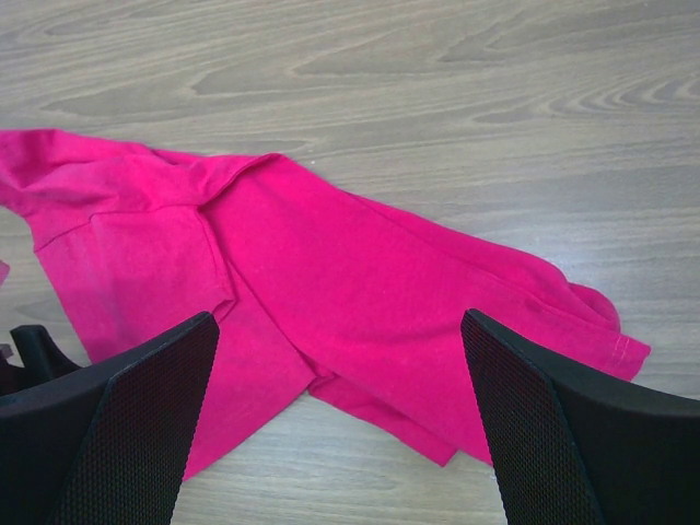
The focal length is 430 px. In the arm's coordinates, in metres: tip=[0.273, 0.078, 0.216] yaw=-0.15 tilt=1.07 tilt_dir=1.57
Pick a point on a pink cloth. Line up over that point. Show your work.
Pink cloth: at (339, 294)
Going straight down, the gripper lands at: (410, 331)
Error right in the image ~ -0.055 m
Error up in the image ~ 0.031 m
Image right, in the arm's axes = (cos(yaw), sin(yaw)) = (cos(-0.15), sin(-0.15)) = (0.989, -0.149)
Image up, in the arm's axes = (-sin(yaw), cos(yaw)) = (0.149, 0.989)
Move = error right * image right + error up * image up = -0.055 * (0.989, -0.149) + 0.031 * (0.149, 0.989) = (-0.050, 0.039) m
Target = tip + move = (0.273, 0.078) + (-0.050, 0.039) = (0.223, 0.117) m
Distance to move = sqrt((-0.050)**2 + 0.039**2) = 0.063 m
Lined up to begin with (within 0.02 m)? 0.063 >= 0.02, so no
